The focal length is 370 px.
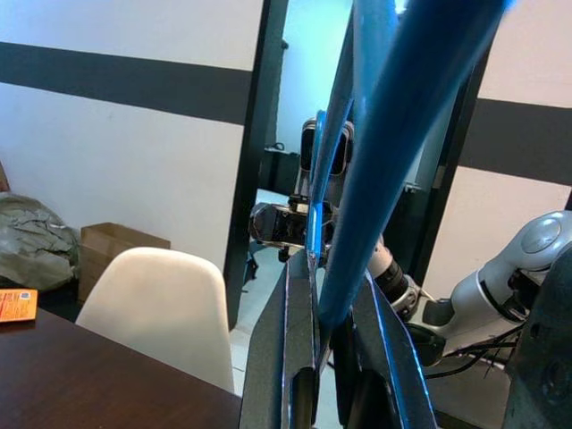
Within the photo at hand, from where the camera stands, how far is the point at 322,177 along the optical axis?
0.133m

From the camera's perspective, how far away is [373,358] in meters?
0.067

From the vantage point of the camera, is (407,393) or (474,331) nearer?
(407,393)

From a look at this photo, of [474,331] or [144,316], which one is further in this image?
[144,316]

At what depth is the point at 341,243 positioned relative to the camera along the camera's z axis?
0.061 m

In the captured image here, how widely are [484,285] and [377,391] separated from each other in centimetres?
37.1

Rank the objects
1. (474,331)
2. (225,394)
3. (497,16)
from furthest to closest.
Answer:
1. (225,394)
2. (474,331)
3. (497,16)

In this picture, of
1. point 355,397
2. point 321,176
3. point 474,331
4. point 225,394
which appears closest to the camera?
point 355,397

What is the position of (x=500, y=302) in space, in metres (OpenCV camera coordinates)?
(0.216, 0.090, 0.364)

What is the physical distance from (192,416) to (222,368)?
0.201 m

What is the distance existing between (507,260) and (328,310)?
359mm

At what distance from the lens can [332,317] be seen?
74mm

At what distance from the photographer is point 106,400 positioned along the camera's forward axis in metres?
0.511

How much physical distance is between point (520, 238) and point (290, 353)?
1.220 ft

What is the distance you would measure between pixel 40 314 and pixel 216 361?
1.102ft

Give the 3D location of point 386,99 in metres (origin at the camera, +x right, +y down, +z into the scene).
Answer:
(0.013, -0.015, 0.047)

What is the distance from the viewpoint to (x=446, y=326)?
41.1 centimetres

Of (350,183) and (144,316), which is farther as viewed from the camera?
(144,316)

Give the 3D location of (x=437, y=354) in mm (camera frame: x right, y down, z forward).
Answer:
(171, 160, 408)

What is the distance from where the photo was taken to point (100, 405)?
50.3 cm

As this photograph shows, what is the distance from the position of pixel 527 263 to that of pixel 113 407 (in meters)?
0.546

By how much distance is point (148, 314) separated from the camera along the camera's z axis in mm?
727

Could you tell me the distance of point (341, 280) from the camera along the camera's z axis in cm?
6.6
